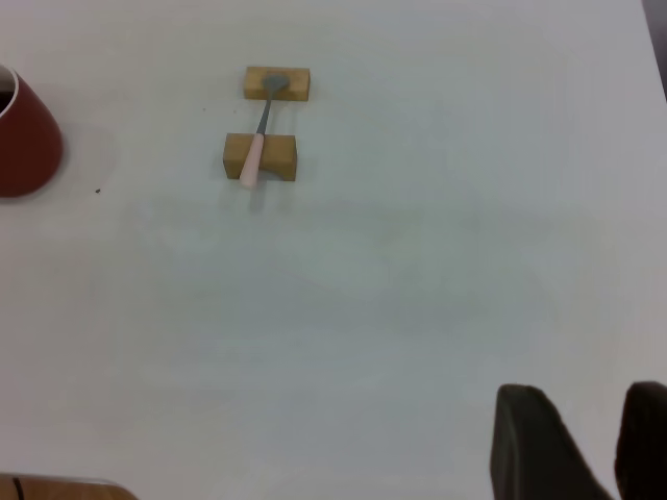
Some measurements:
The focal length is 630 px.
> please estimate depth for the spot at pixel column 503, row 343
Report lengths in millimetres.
491 millimetres
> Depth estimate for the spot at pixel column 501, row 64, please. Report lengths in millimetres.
626 millimetres
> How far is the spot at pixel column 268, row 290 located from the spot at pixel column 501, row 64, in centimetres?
32.9 centimetres
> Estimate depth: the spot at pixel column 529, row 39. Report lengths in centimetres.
64.3 centimetres
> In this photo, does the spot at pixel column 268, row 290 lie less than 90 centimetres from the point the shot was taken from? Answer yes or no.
yes
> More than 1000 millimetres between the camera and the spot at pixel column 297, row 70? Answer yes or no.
no
